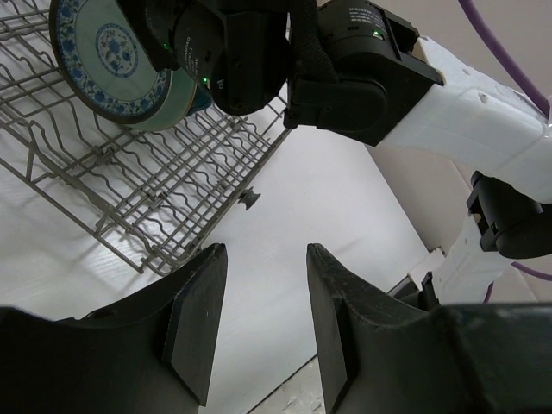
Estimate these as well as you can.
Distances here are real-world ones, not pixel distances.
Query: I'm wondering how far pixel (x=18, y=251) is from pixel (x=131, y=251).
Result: 10.7cm
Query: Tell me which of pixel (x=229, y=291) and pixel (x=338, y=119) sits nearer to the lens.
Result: pixel (x=338, y=119)
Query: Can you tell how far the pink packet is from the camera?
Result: I don't see a pink packet.
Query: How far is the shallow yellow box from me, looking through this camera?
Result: The camera can't see the shallow yellow box from here.
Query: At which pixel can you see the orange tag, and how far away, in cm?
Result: I don't see any orange tag in this image.
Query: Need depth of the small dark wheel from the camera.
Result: 42.9cm
